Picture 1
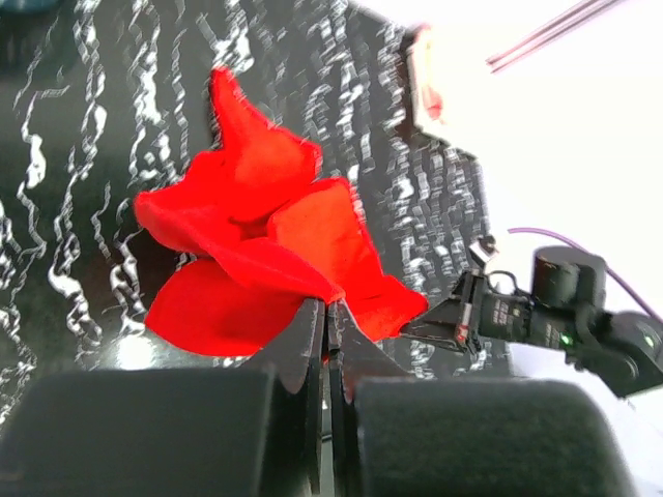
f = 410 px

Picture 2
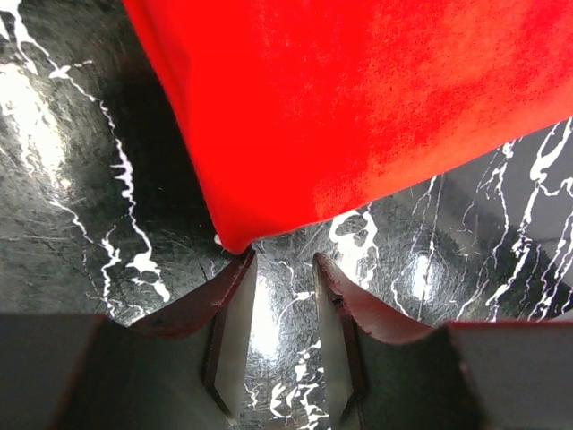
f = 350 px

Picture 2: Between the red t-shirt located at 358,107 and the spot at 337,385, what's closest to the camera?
The spot at 337,385.
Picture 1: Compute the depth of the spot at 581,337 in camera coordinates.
I'd say 0.430 m.
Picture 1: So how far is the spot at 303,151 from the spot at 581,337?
approx 0.424 m
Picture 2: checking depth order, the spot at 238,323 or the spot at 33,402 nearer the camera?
The spot at 33,402, by the look of it.
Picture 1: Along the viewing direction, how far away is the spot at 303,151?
0.592 m, roughly.
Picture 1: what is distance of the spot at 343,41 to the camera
0.713 m or so.
